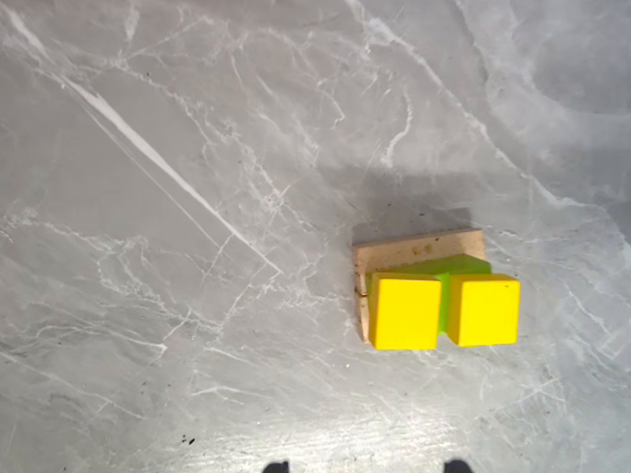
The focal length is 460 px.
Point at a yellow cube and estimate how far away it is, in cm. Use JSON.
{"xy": [483, 299], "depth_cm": 21.9}
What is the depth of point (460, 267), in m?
0.24
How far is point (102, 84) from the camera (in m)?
0.23
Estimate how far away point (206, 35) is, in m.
0.23
